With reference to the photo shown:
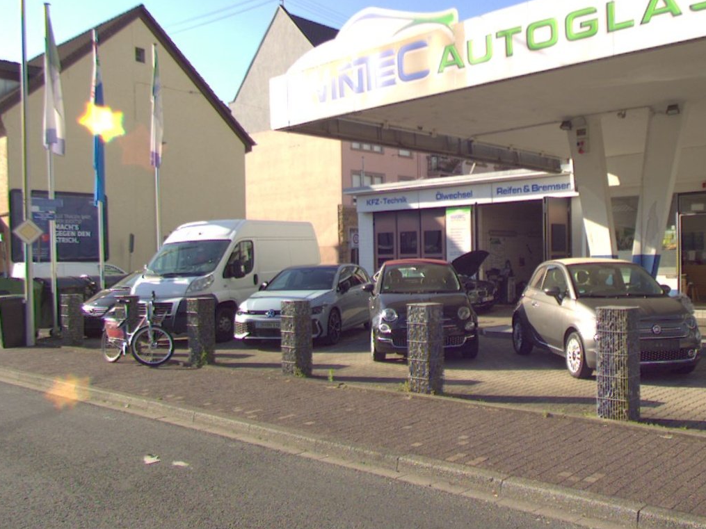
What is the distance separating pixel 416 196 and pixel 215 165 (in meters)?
15.5

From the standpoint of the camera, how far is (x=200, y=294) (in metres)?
13.5

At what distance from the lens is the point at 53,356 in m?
13.7

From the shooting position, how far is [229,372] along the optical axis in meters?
10.1

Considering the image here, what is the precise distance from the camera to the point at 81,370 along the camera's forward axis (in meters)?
11.3

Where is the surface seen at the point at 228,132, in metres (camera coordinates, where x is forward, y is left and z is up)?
(36.28, 6.22, 6.52)

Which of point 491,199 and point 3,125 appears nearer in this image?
point 491,199

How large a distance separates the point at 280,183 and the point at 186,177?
1144cm

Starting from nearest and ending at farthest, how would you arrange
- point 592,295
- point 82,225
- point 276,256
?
point 592,295
point 276,256
point 82,225

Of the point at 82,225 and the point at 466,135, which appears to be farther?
the point at 82,225

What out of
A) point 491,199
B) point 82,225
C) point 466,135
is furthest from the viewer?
point 82,225

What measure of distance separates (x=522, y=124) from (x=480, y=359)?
4768mm

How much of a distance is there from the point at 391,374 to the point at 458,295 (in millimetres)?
1791

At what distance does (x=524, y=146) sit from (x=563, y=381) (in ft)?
26.7

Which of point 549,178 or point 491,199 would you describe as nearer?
point 549,178

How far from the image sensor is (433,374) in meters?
7.61

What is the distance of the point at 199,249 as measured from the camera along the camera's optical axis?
611 inches

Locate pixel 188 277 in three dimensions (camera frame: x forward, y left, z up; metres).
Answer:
(13.93, 3.15, -0.24)

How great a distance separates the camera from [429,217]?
23230 millimetres

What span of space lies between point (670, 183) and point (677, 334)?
3.99 meters

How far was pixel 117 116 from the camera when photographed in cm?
3226

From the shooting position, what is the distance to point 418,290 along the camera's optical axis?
35.3 feet

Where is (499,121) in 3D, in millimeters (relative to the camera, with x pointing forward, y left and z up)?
(12449, -2683, 2544)
